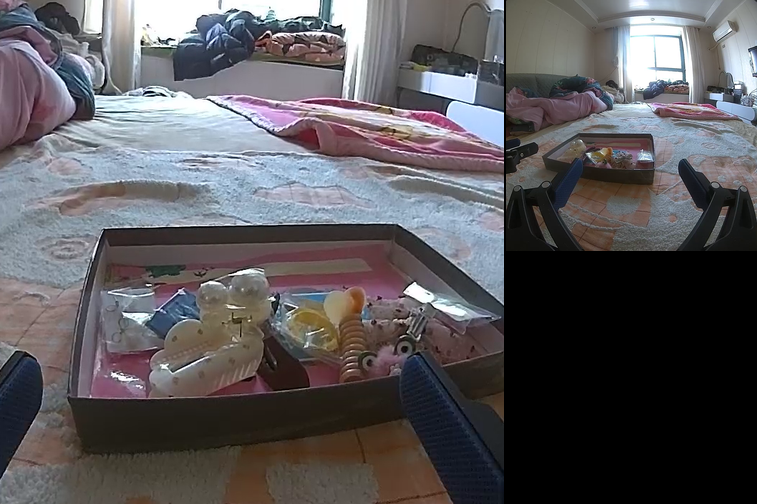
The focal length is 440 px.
[request] So how far away from us is the shallow dark box seen at 291,419 in this picture in mm?
[reply] 217
[request] So how far away from us is the spot at pixel 18,147 in this picture in mm?
[reply] 790
[request] So how far away from us is the spot at pixel 337,69 in this picture in mm?
[reply] 2858
[request] So how far away from us is the spot at pixel 458,453 in this picture in mm?
[reply] 78
[request] So how far away from us is the spot at pixel 79,431 in this picture in mm?
[reply] 197
[request] So how far away from us is the spot at pixel 106,324 in this picture in mm?
[reply] 295
[request] From where this photo was taken, how far away is the spot at pixel 316,143 in mm?
[reply] 925
